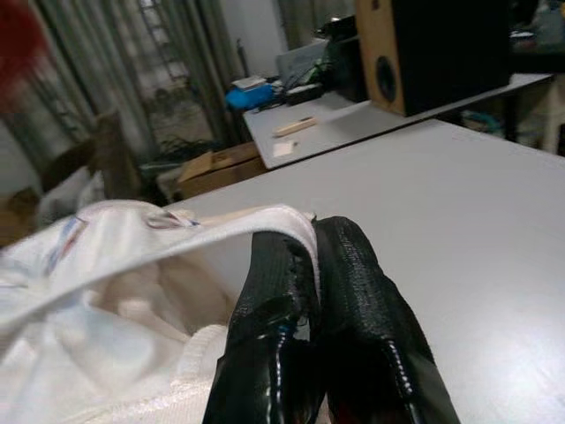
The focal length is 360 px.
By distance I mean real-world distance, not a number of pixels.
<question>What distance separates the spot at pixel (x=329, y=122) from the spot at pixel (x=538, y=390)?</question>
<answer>85.3 cm</answer>
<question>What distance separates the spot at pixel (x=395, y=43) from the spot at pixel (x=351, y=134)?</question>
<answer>21.7 cm</answer>
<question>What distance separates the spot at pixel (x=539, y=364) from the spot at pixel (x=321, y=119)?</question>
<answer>88.6 cm</answer>
